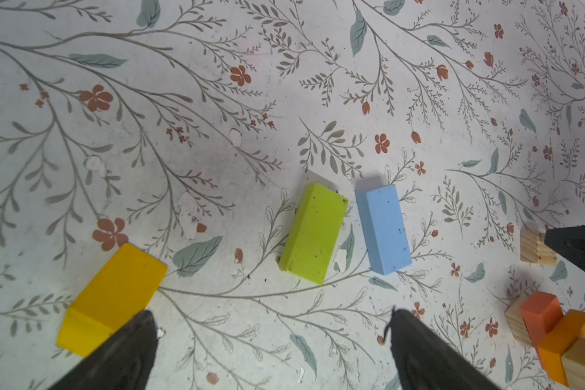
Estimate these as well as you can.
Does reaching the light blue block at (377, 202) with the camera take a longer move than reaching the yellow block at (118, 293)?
yes
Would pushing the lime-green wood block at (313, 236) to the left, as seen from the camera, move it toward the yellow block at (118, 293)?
yes
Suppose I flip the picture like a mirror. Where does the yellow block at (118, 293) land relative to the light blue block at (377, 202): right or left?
right
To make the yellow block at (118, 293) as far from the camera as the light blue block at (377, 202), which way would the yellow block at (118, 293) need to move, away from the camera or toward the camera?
away from the camera
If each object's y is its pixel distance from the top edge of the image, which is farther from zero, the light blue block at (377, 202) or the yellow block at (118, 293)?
the yellow block
